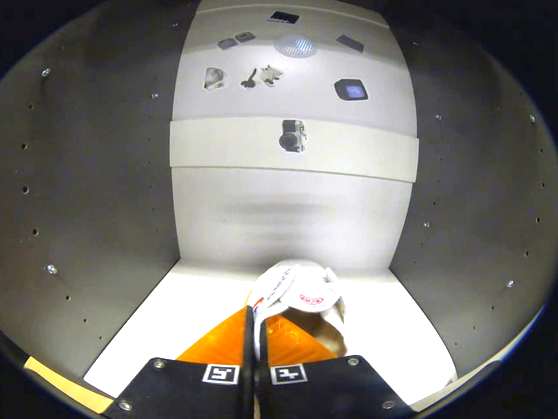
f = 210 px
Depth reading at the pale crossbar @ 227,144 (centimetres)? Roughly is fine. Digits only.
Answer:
23
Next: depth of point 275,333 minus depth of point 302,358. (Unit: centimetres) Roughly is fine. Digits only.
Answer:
3
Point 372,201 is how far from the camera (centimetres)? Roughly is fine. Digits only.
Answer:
26
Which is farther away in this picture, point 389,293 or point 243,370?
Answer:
point 389,293
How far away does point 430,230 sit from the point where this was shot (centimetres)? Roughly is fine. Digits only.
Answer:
21
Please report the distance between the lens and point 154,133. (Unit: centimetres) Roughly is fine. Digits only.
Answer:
19
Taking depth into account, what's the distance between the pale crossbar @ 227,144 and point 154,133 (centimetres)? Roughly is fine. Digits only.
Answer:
9
